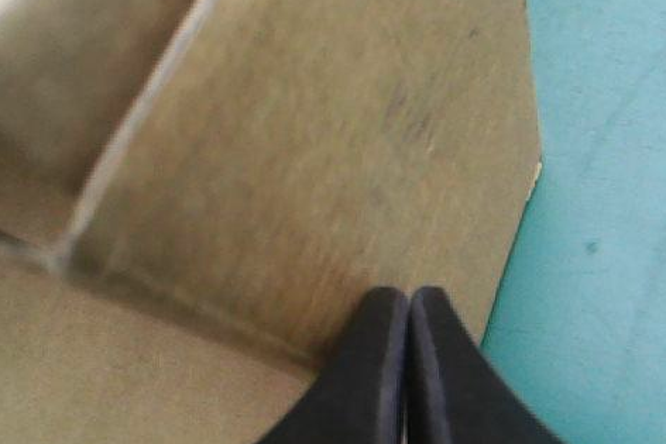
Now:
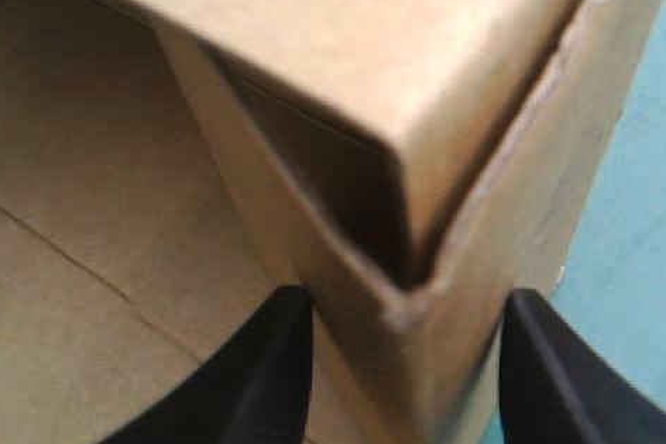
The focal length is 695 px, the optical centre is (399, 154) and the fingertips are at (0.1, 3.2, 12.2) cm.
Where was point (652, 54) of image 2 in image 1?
out of view
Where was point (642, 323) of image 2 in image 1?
[628, 199]
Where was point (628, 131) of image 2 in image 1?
[584, 13]
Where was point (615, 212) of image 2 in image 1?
[584, 97]
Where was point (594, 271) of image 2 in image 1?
[572, 160]
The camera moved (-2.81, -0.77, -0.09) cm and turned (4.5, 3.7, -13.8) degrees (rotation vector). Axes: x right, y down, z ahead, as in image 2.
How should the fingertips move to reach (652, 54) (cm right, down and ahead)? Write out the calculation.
Same point in image 1: out of view, so can't triangulate
Estimated depth ≈ 28.1 cm
Right of the camera = (x - centre x) · depth / focal length = (652 - 399) · 28.1 / 695 = 10.2 cm
Down from the camera = (y - centre y) · depth / focal length = (54 - 154) · 28.1 / 695 = -4.0 cm
From the fingertips = (right, down, depth) - fingertips = (10.2, -4.0, 28.1) - (0.1, 3.2, 12.2) = (10.1, -7.2, 15.9) cm
Is that point where the fingertips would close? no
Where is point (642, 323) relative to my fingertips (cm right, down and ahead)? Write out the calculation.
Same point in image 1: (628, 199)
Lens distortion: small
With the camera's turn undone = (628, 199) rotated by (-4.5, -3.7, 13.8) degrees = (558, 300)
Shift in x = 558 - 642 = -84 px
Pixels from centre = 558 - 399 = 159 px
Depth = (focal length · move right - pixels from centre · move ahead) / shift = (695 · (-2.81) - 159 · (-0.09)) / (-84) = (-1952.95 - (-14.31)) / (-84) = -1938.64 / (-84) = 23.1 cm
Right of the camera = (x - centre x) · depth / focal length = (642 - 399) · 23.1 / 695 = 8.1 cm
Down from the camera = (y - centre y) · depth / focal length = (323 - 154) · 23.1 / 695 = 5.6 cm
From the fingertips = (right, down, depth) - fingertips = (8.1, 5.6, 23.1) - (0.1, 3.2, 12.2) = (8.0, 2.4, 10.9) cm
Is that point where the fingertips would close? no
